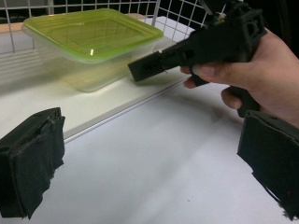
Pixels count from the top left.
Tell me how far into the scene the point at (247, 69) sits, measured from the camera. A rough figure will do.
approximately 200 millimeters

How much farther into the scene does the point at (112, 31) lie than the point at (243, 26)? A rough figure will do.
approximately 125 millimeters

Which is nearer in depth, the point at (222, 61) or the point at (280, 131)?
the point at (280, 131)

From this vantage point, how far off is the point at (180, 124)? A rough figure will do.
approximately 242 millimeters

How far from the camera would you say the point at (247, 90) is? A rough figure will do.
approximately 212 millimeters

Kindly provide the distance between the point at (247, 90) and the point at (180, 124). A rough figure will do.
approximately 78 millimeters

